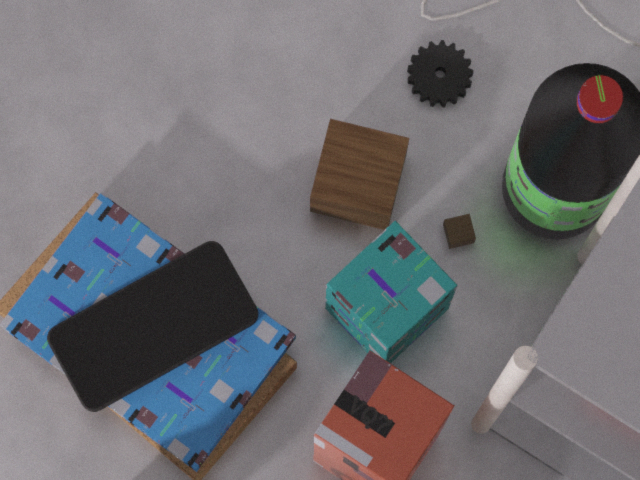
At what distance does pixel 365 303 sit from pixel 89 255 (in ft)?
0.746

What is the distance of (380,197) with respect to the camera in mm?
1917

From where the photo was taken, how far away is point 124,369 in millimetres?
1884

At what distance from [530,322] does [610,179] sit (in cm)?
24.2

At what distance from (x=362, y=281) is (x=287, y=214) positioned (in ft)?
0.514

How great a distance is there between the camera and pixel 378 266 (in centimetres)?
184.7

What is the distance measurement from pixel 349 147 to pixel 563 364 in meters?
0.426

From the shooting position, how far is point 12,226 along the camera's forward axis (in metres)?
1.977

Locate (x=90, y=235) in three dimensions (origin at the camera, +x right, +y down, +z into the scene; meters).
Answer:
(-0.180, -0.004, 1.911)

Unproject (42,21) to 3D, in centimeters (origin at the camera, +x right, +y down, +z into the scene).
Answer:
(-22.8, -18.0, 200.8)

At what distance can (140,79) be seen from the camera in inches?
78.73

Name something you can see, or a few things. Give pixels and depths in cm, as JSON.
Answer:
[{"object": "box", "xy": [380, 424], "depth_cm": 172.8}, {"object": "block", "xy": [459, 231], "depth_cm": 195.7}]

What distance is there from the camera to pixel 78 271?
190.5 centimetres

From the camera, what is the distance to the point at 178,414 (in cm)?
188.6

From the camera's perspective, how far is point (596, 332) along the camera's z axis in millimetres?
1552
